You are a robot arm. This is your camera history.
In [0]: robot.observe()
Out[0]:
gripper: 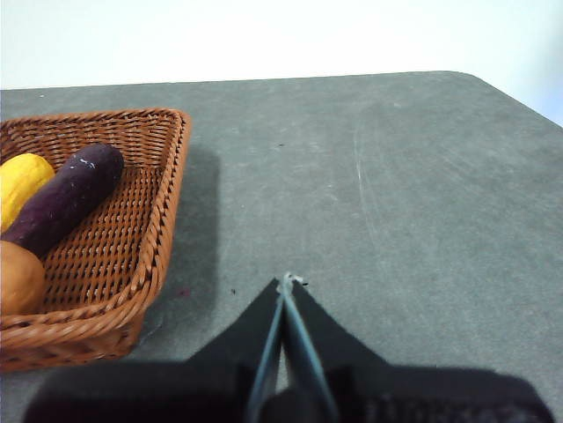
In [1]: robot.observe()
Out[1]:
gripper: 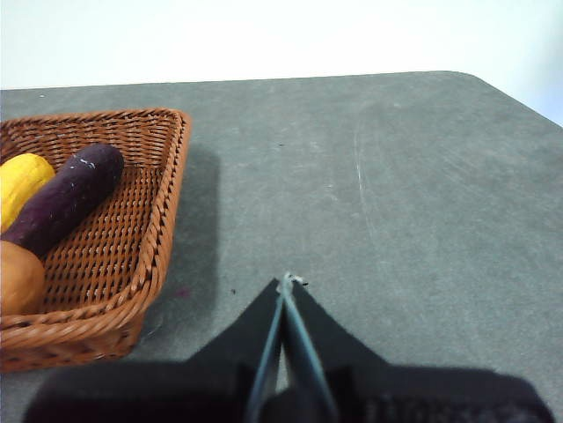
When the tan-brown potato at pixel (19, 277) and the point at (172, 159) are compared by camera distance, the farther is the point at (172, 159).
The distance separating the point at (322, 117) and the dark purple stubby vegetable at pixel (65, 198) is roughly 35.7 centimeters.
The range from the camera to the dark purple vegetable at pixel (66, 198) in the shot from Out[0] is 30.5 centimeters.
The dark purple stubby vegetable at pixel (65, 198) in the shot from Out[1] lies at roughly 30.5 centimeters from the camera.
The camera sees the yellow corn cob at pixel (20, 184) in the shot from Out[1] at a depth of 31.4 centimeters.
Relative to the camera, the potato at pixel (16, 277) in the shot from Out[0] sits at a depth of 21.8 centimeters.
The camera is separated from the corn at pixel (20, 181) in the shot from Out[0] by 31.6 centimeters.
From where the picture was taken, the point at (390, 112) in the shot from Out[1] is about 57.1 centimeters away.
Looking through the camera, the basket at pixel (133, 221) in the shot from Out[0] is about 33.5 centimeters away.
